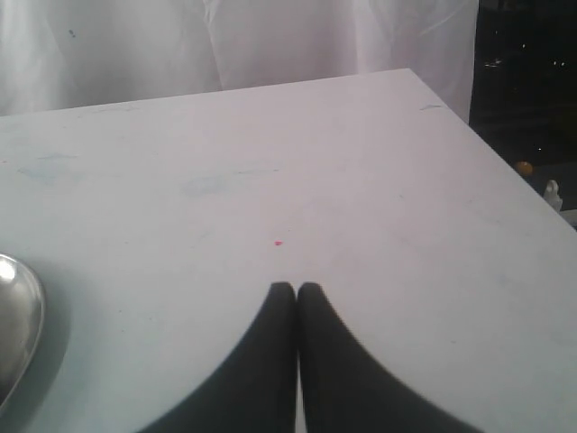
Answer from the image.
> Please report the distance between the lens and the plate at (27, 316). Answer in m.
~0.349 m
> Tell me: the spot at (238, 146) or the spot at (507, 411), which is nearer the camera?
The spot at (507, 411)
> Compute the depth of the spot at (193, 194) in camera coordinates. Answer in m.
~0.486 m
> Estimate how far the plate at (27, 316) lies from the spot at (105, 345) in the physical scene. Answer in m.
~0.073 m
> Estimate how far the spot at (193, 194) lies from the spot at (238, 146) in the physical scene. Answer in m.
~0.110 m
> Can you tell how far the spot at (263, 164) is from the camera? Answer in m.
~0.527 m
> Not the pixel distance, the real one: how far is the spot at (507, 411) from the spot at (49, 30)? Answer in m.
~0.749 m
